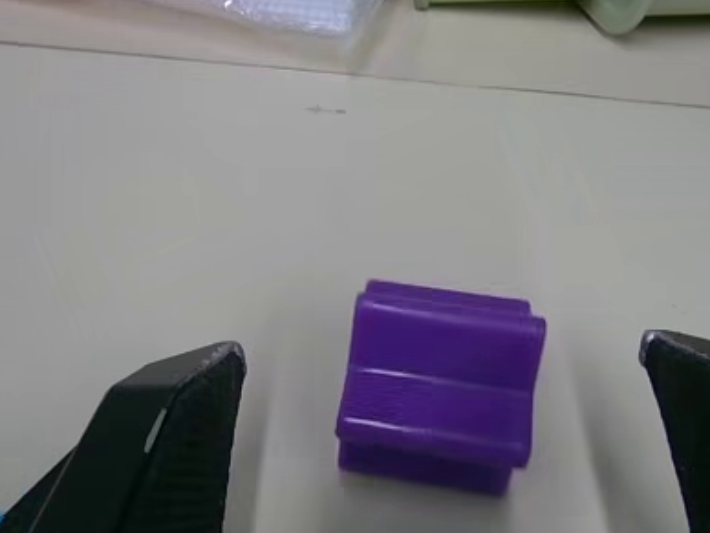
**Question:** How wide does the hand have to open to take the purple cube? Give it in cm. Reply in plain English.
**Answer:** Side to side, the width of the purple cube is about 3.0 cm.

